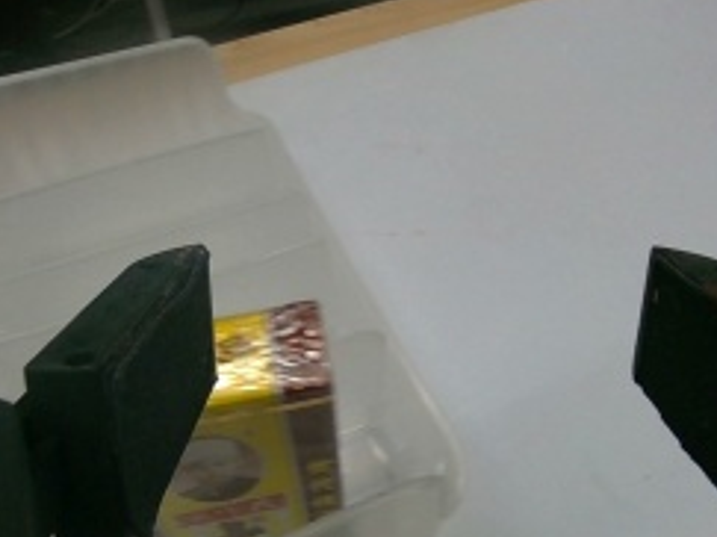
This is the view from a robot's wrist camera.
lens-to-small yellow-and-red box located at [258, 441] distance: 152 millimetres.
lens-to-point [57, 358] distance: 68 millimetres.
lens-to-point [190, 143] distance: 321 millimetres.
